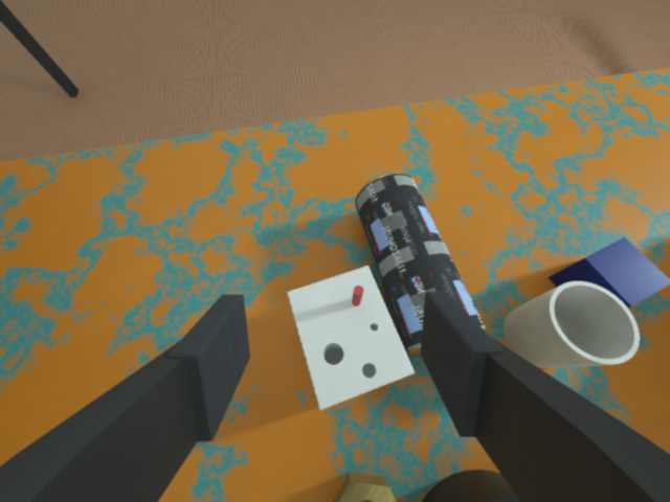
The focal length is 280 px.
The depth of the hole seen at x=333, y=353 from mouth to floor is 0.018 m.
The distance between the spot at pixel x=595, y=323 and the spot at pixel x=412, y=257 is 0.128 m.
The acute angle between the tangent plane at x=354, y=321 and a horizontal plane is 0°.
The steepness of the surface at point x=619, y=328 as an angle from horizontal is 89°.
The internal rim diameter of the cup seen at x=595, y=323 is 0.043 m.
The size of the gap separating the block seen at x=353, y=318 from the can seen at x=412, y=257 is 0.007 m.
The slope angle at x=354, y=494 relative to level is 0°.
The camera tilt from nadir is 26°.
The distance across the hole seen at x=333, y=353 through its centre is 0.012 m.
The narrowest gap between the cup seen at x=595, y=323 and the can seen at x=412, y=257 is 0.029 m.
